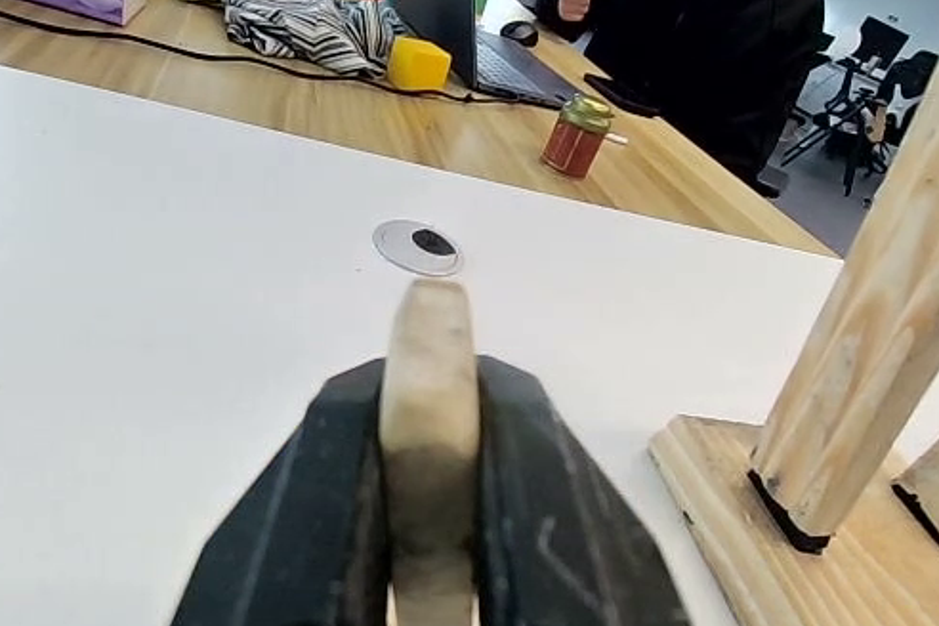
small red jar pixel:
(x=573, y=142)
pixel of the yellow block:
(x=418, y=62)
